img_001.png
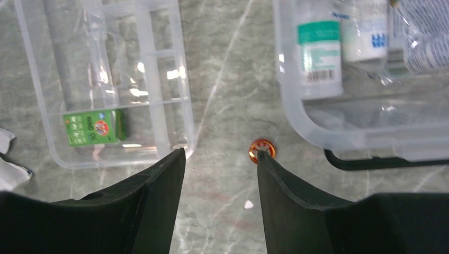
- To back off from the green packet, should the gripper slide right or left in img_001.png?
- right
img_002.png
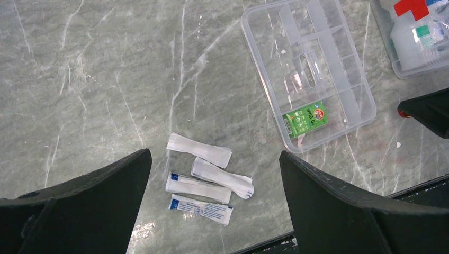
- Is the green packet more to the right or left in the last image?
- right
